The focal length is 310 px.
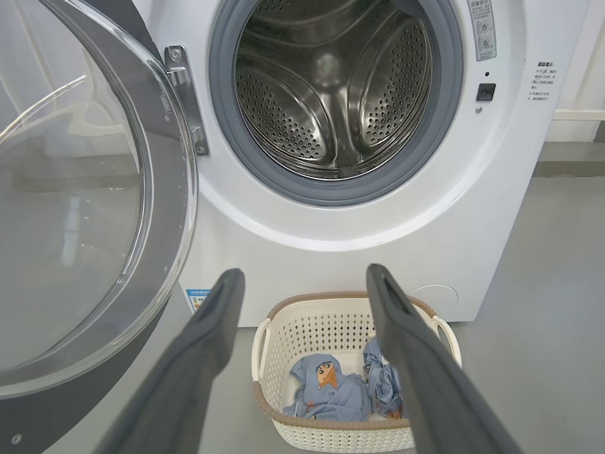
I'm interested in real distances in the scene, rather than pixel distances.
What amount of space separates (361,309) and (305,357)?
0.128m

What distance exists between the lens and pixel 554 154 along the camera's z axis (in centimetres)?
118.1

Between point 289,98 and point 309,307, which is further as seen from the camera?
point 309,307

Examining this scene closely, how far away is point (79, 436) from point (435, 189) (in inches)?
27.31

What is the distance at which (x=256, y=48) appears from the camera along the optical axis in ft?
1.281

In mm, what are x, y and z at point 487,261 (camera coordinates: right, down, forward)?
(319, 60, 524)

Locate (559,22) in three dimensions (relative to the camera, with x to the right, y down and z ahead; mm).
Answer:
(288, -230, 319)

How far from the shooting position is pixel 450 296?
0.580 meters

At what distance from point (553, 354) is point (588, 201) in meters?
0.721

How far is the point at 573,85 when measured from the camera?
1.116 metres

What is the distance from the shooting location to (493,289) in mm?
703

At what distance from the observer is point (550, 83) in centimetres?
35.6

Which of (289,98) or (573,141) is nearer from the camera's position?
(289,98)

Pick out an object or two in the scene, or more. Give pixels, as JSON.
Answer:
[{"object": "door", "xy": [37, 207]}]

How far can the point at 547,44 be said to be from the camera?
1.088 ft

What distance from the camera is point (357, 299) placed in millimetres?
556

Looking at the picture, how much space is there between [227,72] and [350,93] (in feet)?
0.541

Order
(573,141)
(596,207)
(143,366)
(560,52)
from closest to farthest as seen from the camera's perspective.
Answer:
(560,52) < (143,366) < (596,207) < (573,141)
